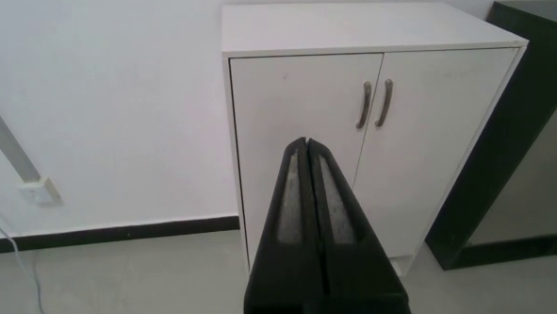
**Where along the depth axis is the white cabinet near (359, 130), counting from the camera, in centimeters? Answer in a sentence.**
It's about 55.4 centimetres away.

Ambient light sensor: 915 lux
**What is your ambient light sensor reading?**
915 lux

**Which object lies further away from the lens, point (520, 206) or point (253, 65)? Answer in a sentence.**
I think point (520, 206).

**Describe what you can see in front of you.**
A white cabinet with two doors and curved metal handles stands against a pale wall on a light grey floor. There is a wall socket with a cable on the left and a dark-framed structure on the right. My black gripper fingers reach up from the bottom of the view.

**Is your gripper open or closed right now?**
It looks closed.

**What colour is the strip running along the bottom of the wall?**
The strip along the bottom of the wall is black.

